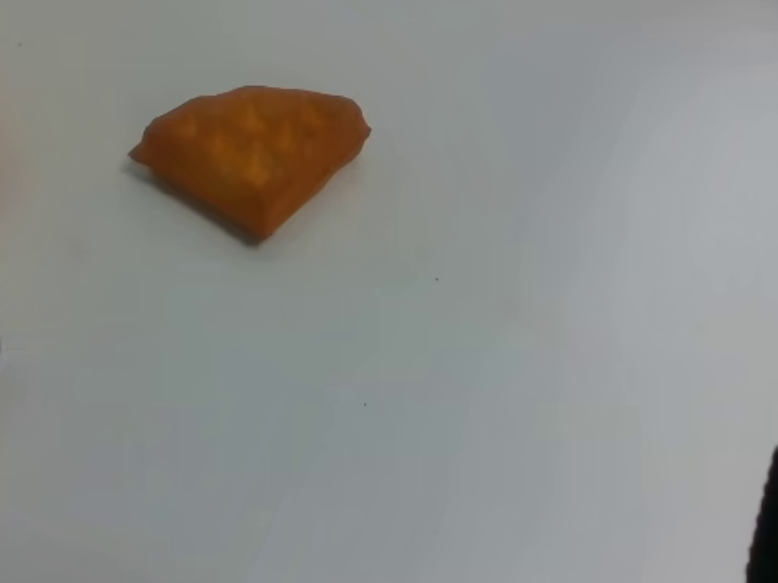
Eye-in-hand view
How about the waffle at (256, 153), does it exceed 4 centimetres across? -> Yes
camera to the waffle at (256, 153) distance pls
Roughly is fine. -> About 19 inches
